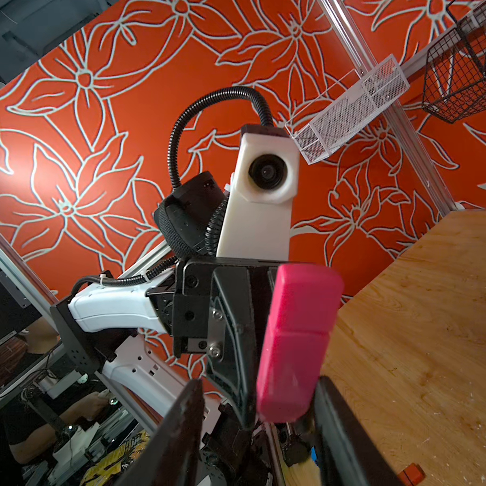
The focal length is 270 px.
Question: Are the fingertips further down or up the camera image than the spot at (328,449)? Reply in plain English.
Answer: The fingertips are further up in the camera image.

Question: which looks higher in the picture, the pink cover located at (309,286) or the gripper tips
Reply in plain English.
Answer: The pink cover located at (309,286) is higher in the picture.

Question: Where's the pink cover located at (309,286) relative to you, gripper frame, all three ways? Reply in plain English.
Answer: 1.4 centimetres right, 4.0 centimetres up and 0.3 centimetres forward from the fingertips.

